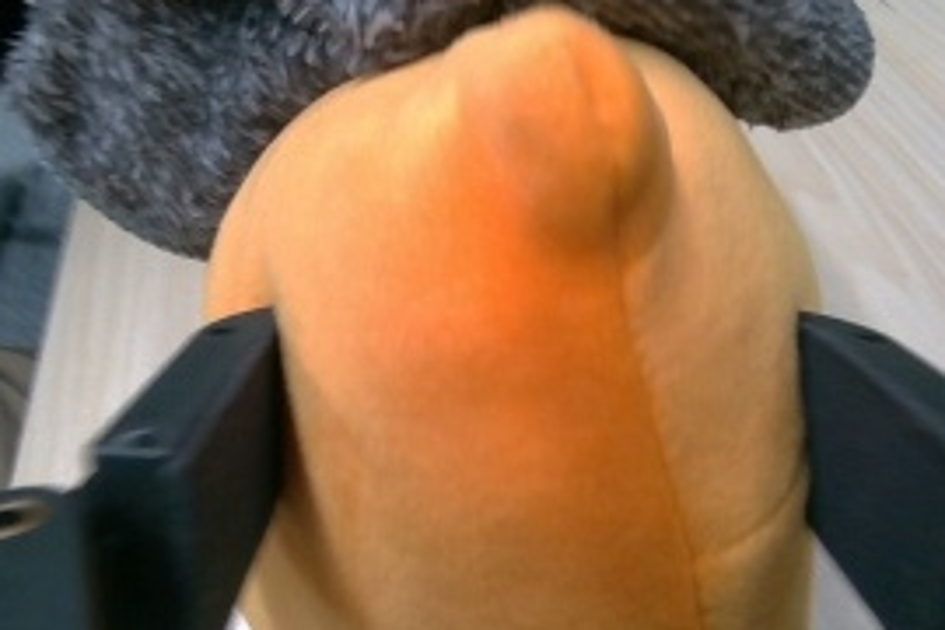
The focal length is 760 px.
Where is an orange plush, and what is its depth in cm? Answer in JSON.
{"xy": [512, 239], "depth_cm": 7.3}
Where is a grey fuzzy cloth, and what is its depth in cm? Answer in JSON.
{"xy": [194, 33], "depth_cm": 12.7}
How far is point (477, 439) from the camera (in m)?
0.074
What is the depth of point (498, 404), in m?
0.074
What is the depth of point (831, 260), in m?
0.233
